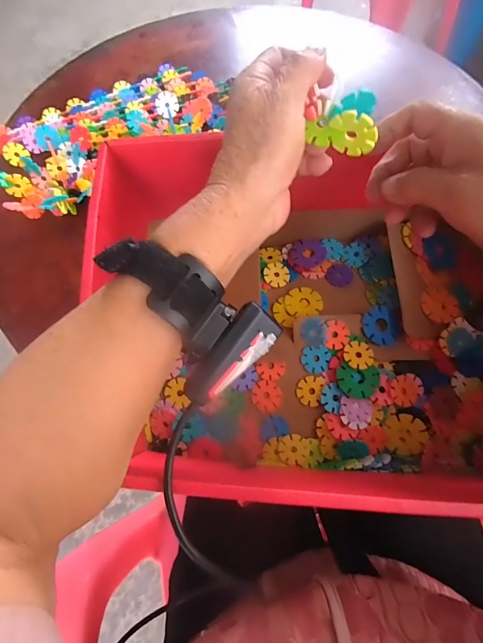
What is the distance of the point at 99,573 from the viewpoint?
1.115 feet

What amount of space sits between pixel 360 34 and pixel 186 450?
2.376ft

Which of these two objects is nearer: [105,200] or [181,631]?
[105,200]

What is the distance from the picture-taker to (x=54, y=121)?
54.4 centimetres

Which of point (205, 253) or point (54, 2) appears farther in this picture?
point (54, 2)

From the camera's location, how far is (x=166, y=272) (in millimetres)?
174

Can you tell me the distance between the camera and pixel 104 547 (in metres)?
0.364

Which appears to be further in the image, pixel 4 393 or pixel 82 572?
pixel 82 572

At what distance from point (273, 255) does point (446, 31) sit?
115.6 centimetres

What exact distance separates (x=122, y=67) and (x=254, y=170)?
61.6cm

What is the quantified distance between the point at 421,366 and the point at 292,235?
220 millimetres

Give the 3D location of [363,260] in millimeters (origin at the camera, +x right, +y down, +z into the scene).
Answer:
(147, -74, 423)

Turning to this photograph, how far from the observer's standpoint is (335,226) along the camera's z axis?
449 mm

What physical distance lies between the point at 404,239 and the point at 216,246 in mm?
289

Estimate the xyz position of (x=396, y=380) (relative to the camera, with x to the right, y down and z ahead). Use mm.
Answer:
(161, 61, 365)

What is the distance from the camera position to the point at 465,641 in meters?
0.206

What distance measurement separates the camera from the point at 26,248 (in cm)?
47.2

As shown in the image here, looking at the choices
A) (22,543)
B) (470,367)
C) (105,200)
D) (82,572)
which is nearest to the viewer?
(22,543)

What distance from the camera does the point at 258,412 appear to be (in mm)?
374

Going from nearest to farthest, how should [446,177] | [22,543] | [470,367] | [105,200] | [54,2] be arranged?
1. [22,543]
2. [446,177]
3. [105,200]
4. [470,367]
5. [54,2]

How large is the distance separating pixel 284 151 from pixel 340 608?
28.0 cm

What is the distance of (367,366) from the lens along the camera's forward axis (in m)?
0.368

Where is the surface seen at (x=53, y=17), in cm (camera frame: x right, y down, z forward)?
(-77.4, -125.5, 144.8)
